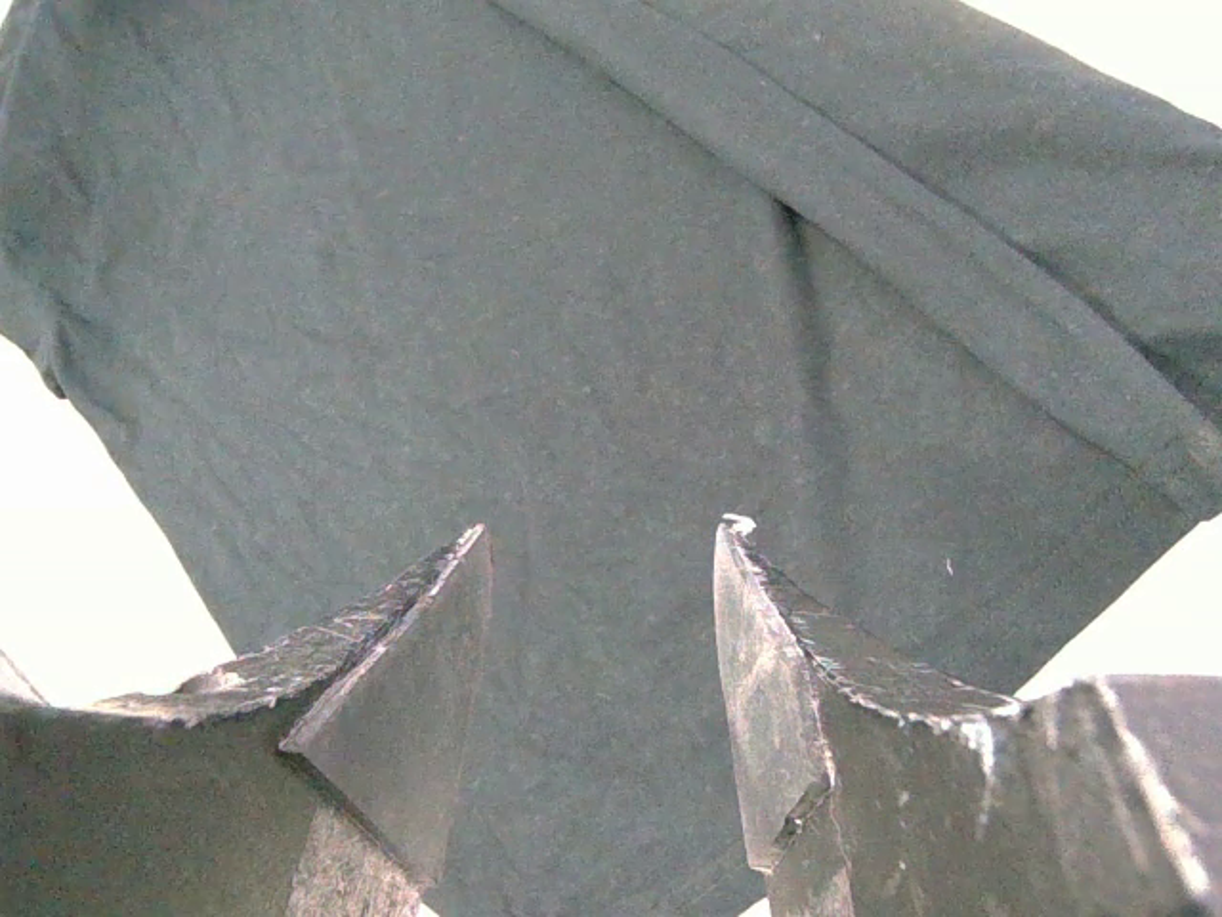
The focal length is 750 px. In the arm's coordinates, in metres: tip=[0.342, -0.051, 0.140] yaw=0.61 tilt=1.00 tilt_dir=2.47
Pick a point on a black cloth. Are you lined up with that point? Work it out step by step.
Black cloth: pixel (587, 277)
Spot straight below the gripper: (759, 529)
Offset right in the picture ≈ -0.069 m
Offset up in the picture ≈ 0.098 m
Picture right, in the arm's axes = (cos(yaw), sin(yaw)) = (cos(0.61), sin(0.61)) = (0.820, 0.573)
Picture up, in the arm's axes = (-sin(yaw), cos(yaw)) = (-0.573, 0.820)
Move = offset right × picture right + offset up × picture up = -0.069 × (0.820, 0.573) + 0.098 × (-0.573, 0.820) = (-0.113, 0.041) m
Goal = tip + move = (0.342, -0.051) + (-0.113, 0.041) = (0.229, -0.010) m
Length of the move = √((-0.113)² + 0.041²) = 0.120 m
Lined up (within 0.02 m)? 0.120 ≥ 0.02, so no
